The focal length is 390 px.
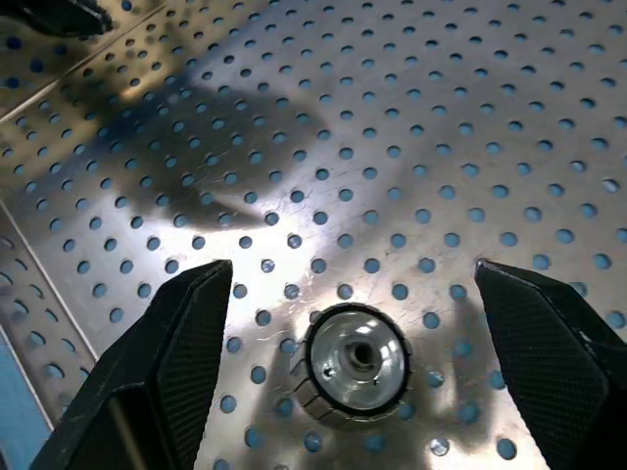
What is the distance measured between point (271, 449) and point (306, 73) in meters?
0.16

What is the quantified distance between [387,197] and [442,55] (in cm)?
8.1

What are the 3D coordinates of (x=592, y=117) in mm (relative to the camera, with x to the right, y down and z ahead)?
(119, -50, 160)

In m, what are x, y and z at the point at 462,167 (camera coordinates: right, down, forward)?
(0.064, -0.029, 0.159)

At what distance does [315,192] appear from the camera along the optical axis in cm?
16.4

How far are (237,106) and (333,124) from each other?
2.03 inches

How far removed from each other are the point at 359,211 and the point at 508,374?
0.285 feet

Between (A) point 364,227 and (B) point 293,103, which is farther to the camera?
(B) point 293,103

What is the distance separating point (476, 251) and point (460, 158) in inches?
1.64

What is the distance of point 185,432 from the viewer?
0.07 metres

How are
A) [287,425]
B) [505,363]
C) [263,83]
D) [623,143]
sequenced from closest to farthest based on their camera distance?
[505,363] → [287,425] → [623,143] → [263,83]

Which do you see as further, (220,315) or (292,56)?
(292,56)

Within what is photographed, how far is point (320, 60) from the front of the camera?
7.48 inches

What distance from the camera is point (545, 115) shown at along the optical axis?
0.16 metres

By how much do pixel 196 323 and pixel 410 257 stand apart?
0.10 metres

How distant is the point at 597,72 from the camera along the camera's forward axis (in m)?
0.17

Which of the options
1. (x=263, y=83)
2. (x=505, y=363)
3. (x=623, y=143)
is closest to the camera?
(x=505, y=363)

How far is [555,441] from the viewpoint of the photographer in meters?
0.07

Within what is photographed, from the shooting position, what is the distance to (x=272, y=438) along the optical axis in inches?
5.09

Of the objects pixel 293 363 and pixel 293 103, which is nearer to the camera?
pixel 293 363

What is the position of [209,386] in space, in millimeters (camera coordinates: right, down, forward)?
(-21, 31, 80)

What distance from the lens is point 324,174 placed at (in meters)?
0.17

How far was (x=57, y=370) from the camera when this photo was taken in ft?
0.42
